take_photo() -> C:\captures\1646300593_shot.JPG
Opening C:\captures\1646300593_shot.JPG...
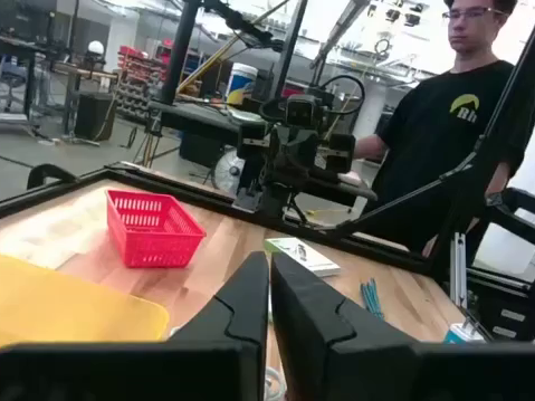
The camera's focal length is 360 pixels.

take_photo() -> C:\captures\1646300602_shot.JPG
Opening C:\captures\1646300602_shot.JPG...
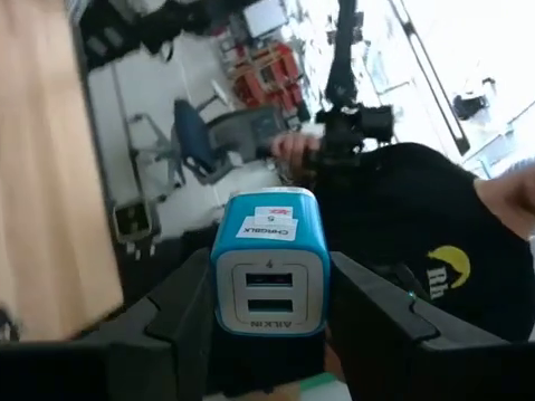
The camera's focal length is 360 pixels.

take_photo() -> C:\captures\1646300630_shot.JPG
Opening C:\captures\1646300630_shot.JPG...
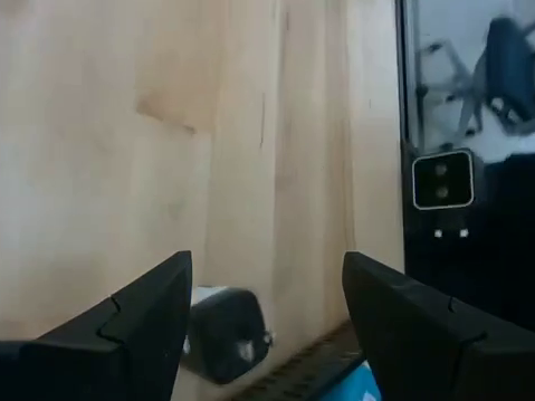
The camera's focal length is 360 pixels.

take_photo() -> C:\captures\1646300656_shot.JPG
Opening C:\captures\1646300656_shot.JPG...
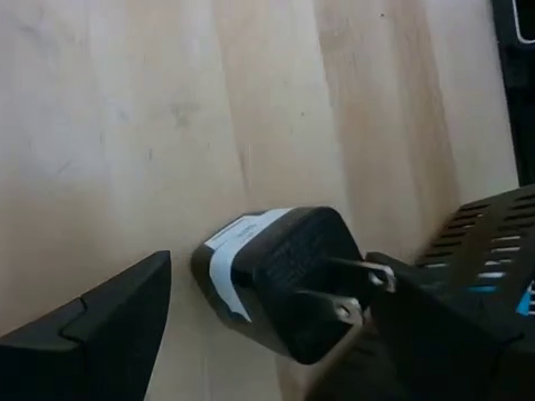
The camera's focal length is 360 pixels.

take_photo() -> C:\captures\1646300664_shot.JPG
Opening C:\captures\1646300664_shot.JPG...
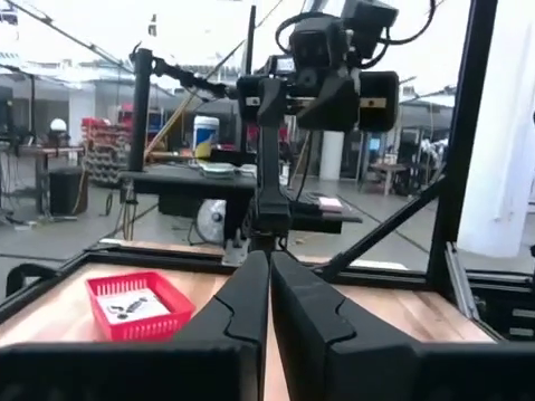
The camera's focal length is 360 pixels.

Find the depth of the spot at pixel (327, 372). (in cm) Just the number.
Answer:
6.0
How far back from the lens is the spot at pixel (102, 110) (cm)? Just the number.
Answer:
431.9
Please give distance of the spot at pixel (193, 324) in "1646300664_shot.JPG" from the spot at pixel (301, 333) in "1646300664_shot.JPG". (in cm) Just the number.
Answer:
2.2
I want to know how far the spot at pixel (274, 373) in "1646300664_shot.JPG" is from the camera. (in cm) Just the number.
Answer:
46.2
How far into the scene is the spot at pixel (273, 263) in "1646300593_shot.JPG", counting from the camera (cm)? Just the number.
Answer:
9.7
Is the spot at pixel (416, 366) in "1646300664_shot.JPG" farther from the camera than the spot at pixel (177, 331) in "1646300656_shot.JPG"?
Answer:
nope
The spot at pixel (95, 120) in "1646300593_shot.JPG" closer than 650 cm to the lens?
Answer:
yep
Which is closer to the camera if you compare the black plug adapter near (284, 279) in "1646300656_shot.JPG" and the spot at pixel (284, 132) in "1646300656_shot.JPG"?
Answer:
black plug adapter near (284, 279) in "1646300656_shot.JPG"
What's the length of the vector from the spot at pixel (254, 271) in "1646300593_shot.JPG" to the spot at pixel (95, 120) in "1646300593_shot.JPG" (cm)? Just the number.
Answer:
401.2
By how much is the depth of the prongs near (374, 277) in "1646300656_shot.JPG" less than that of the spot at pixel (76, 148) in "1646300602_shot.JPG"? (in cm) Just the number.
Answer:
36.3
